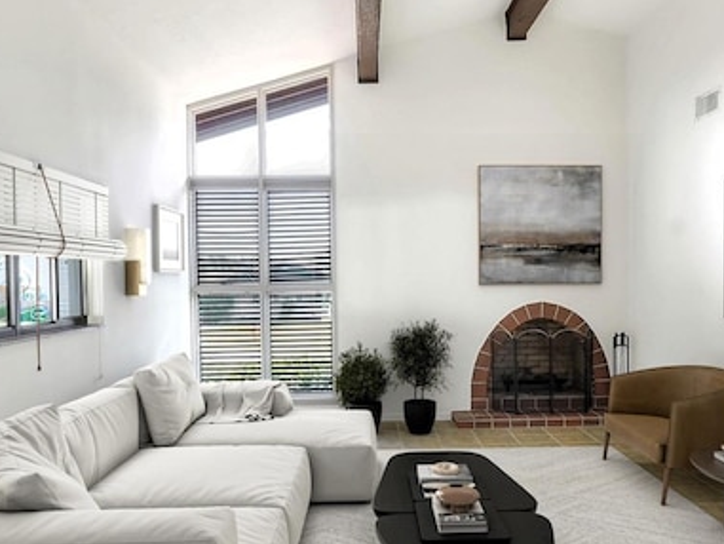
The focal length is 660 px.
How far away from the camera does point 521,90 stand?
20.2 ft

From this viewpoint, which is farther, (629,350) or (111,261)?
(629,350)

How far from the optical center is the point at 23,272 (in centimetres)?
344

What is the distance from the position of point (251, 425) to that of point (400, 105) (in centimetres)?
345

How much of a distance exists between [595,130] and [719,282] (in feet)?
6.98

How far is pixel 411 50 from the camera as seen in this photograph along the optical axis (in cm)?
618

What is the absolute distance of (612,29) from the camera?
6.08m

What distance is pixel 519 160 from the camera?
613 centimetres

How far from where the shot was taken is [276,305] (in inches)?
251

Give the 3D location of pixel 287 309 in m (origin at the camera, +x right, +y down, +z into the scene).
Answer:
(-0.71, 0.36, 6.36)

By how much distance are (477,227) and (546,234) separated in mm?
645

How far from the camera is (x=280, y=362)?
6.37 metres

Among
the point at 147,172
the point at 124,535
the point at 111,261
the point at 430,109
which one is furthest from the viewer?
the point at 430,109

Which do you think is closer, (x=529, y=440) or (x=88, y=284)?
(x=88, y=284)

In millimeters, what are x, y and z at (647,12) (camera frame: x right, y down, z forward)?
(2446, -2217, 5630)

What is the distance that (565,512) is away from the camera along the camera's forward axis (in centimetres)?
365

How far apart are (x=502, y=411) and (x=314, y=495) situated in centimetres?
284

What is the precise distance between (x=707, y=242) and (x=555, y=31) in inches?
102

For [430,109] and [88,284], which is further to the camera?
[430,109]

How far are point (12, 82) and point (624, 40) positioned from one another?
525 centimetres

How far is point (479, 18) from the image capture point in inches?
239

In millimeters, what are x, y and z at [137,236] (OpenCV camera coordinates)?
(-1559, -240, 4636)

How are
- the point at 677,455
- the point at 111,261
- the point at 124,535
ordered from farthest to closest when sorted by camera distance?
the point at 111,261, the point at 677,455, the point at 124,535
